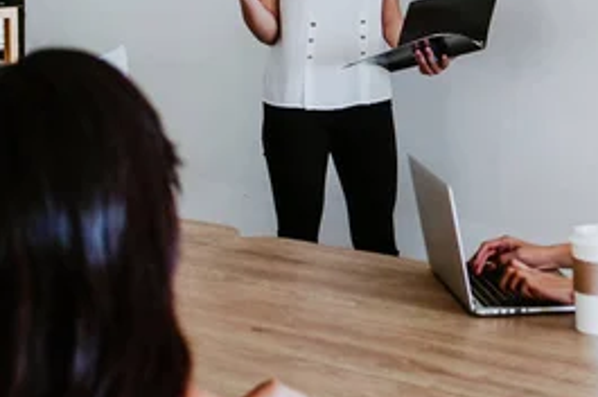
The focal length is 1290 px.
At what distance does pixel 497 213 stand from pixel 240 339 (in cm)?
179

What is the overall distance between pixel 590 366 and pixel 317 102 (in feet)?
5.31

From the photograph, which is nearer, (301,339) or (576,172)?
(301,339)

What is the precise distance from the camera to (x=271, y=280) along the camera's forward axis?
2.04 meters

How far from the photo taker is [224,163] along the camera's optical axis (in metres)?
3.96

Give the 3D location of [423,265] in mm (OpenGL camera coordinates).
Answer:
(202, -108, -2105)

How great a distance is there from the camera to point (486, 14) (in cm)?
290

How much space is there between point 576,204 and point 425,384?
1803 mm

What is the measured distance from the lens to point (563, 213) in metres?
3.31

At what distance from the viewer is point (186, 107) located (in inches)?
158

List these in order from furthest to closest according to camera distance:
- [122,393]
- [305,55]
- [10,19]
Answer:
[10,19] > [305,55] > [122,393]

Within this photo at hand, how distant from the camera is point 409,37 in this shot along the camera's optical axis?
9.87ft

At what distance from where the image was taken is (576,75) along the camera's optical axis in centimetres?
320

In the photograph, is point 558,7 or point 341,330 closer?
point 341,330

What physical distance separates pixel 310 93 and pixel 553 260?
1150 millimetres

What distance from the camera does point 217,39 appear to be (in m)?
3.89

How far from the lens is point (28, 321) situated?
850 millimetres

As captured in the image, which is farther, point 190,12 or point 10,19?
point 10,19

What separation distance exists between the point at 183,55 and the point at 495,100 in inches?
42.4

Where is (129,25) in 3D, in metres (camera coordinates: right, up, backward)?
(-0.53, 0.54, -4.09)

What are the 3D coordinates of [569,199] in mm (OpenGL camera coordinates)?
(694, -4, -3281)

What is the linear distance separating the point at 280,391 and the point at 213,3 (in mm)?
2617

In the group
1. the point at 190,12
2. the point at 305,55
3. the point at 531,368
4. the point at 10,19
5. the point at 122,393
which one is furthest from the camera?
the point at 10,19
